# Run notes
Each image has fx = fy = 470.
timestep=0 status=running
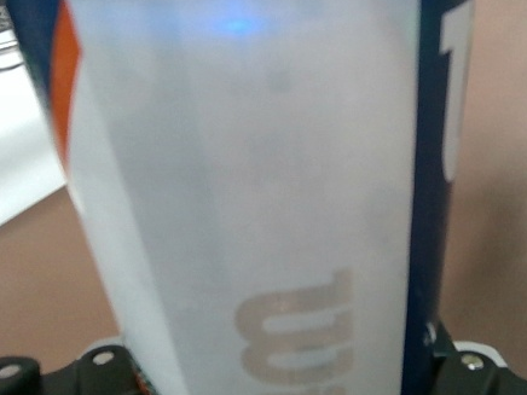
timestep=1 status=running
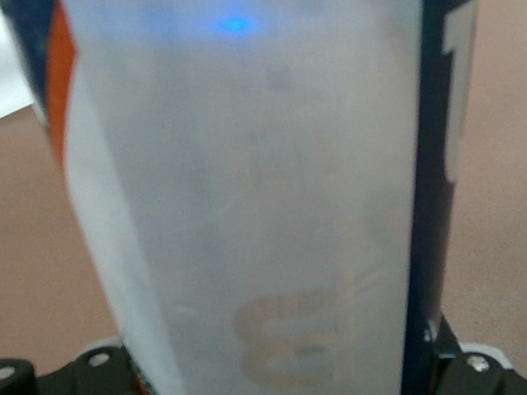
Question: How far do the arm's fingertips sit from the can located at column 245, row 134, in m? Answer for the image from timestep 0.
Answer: 0.122m

